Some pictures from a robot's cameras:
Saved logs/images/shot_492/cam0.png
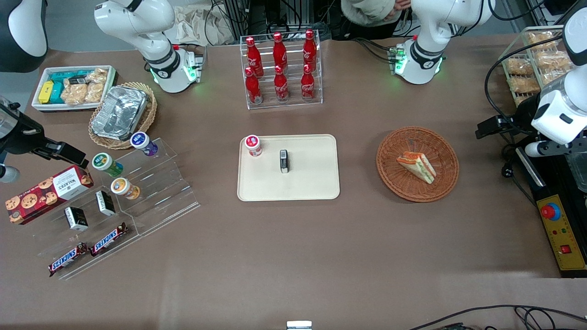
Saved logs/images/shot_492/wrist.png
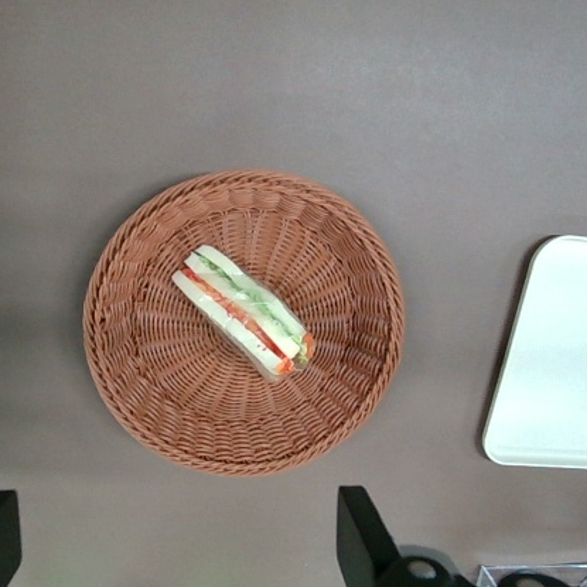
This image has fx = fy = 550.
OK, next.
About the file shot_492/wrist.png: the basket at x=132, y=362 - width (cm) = 29.2
